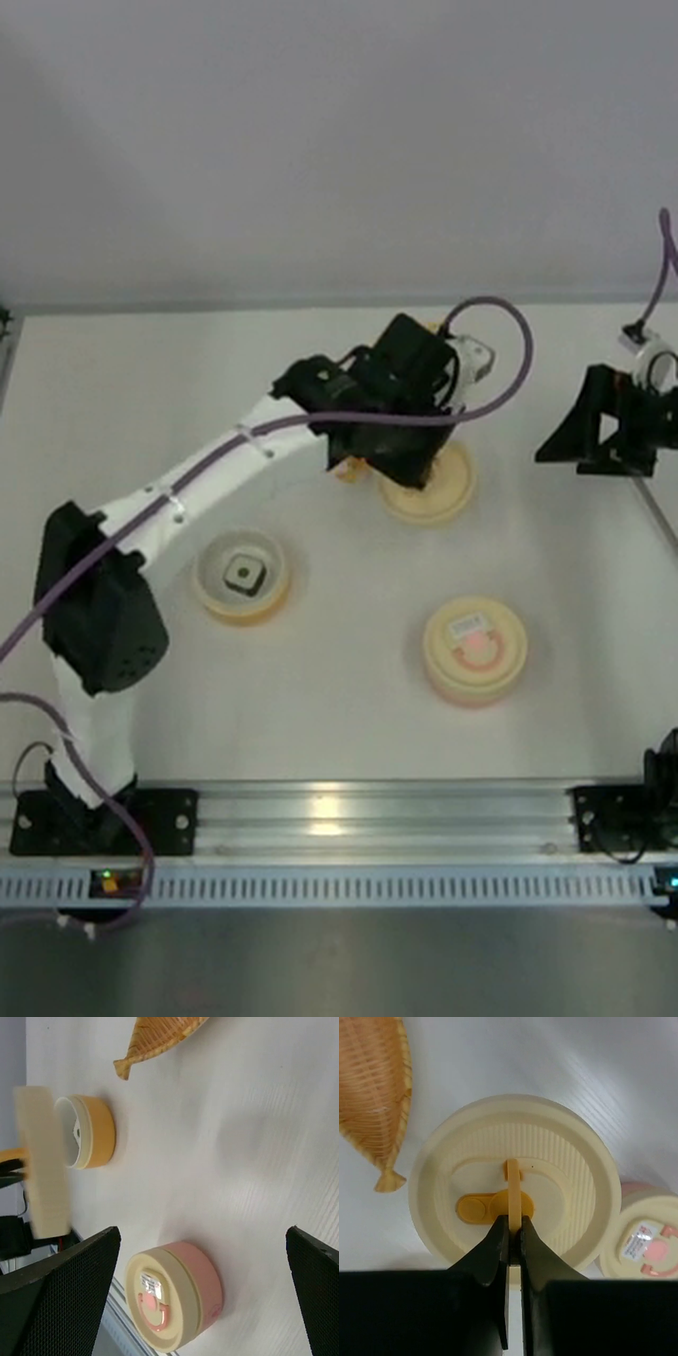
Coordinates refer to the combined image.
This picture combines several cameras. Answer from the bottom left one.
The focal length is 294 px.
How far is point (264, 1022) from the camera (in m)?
0.26
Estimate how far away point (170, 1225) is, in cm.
39.5
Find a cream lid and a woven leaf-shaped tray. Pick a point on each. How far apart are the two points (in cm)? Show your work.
Cream lid: pixel (175, 1298), depth ≈ 30.7 cm
Woven leaf-shaped tray: pixel (163, 1032), depth ≈ 32.3 cm
Difference in the image plane ≈ 28.9 cm
Depth difference = 32.3 - 30.7 = 1.6 cm
Straight-line distance = √(difference in the image plane² + depth difference²) = √(28.9² + 1.6²) = 28.9 cm
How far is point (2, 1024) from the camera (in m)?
0.66
